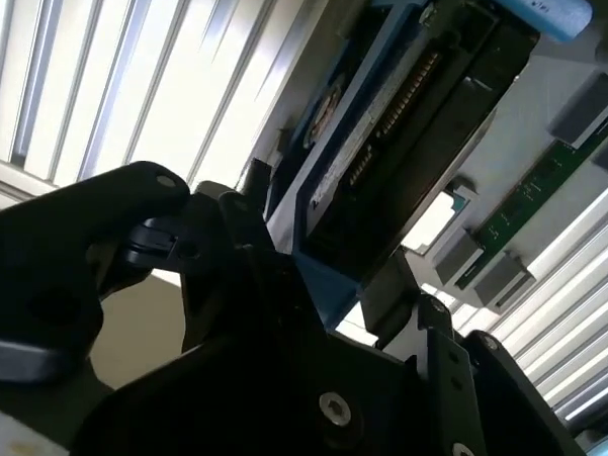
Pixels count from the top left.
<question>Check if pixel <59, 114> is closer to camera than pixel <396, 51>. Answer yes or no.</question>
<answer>no</answer>
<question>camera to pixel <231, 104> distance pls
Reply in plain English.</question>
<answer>The camera's distance to pixel <231, 104> comes out to 23.3 centimeters.</answer>
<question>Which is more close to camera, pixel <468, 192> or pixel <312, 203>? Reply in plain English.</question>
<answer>Of pixel <468, 192> and pixel <312, 203>, the shallower in depth is pixel <312, 203>.</answer>
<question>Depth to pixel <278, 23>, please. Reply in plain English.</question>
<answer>From the lens, pixel <278, 23> is about 21.1 centimeters away.</answer>
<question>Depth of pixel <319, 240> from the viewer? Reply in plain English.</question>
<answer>Pixel <319, 240> appears at a camera distance of 9.9 centimeters.</answer>
